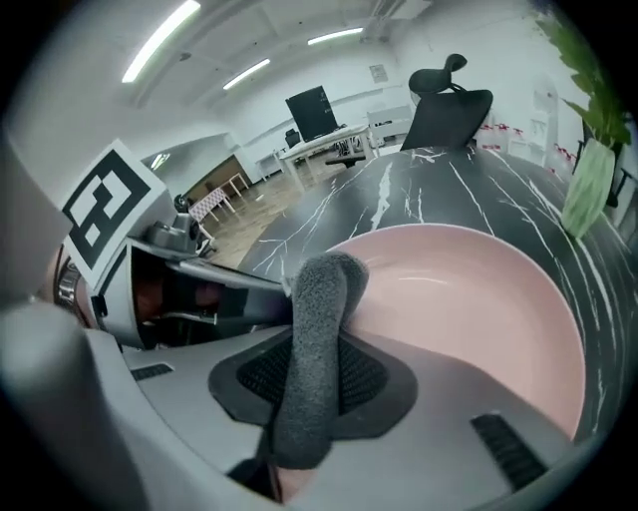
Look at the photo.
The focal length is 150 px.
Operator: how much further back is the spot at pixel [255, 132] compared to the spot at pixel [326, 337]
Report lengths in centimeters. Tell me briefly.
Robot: About 370.8 cm.
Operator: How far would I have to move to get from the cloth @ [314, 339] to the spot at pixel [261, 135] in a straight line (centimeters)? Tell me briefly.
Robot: It comes to 565.5 cm.
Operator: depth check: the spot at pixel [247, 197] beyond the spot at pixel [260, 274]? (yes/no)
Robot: yes
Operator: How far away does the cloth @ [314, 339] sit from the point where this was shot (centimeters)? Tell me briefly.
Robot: Looks like 8.0 cm.
